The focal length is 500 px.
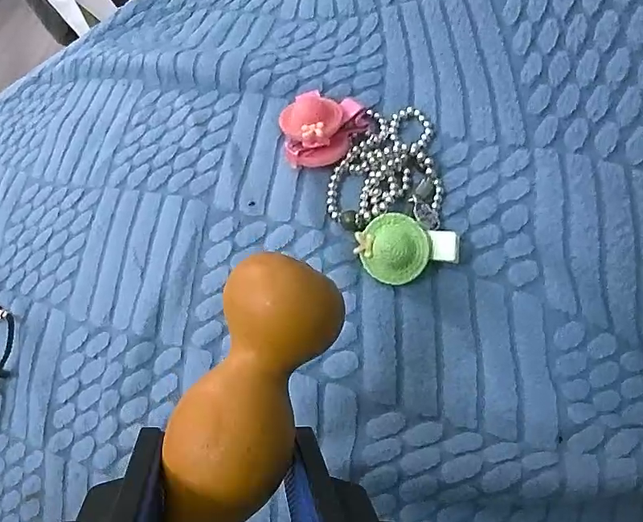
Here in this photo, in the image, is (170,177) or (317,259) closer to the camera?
(317,259)

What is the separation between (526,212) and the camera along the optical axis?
0.160 m

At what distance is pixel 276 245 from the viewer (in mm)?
187

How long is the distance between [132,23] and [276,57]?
0.107m

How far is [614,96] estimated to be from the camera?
4.65 inches

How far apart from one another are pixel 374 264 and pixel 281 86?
0.316 ft

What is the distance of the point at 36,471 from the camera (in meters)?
0.168

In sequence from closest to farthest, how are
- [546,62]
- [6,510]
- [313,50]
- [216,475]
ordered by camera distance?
[216,475] → [546,62] → [6,510] → [313,50]

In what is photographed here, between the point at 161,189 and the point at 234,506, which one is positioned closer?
the point at 234,506

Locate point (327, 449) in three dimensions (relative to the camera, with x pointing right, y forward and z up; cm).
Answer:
(0.3, 15.4, -6.1)

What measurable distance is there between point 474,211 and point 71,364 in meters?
0.170

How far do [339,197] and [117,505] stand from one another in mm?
139

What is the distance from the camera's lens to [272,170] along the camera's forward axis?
20.0 cm

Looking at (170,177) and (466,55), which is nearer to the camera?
(466,55)

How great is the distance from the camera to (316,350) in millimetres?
107

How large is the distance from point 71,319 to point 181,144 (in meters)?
0.093

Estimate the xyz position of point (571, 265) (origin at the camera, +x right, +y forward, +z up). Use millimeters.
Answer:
(83, 148, 1)

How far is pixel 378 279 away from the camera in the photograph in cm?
17.3

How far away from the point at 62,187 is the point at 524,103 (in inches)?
8.28

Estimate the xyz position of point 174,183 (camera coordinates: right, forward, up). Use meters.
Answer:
(-0.063, 0.208, 0.035)

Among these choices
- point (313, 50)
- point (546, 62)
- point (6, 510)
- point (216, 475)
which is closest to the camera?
point (216, 475)

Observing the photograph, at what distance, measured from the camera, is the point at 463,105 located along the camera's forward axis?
0.177 meters

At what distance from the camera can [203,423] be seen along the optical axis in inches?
3.70
